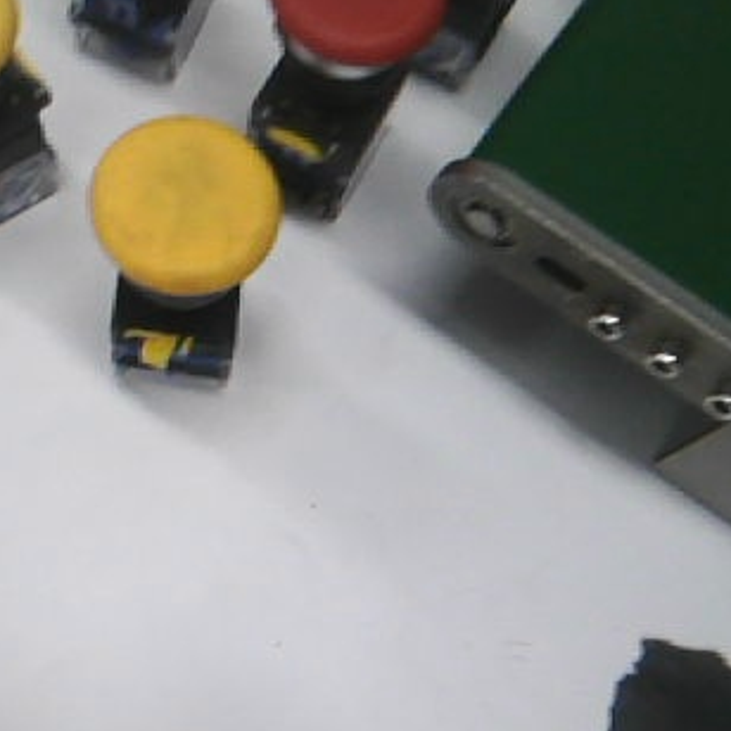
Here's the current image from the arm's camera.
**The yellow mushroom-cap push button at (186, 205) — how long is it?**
2.3in

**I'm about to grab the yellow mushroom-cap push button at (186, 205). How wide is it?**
1.3in

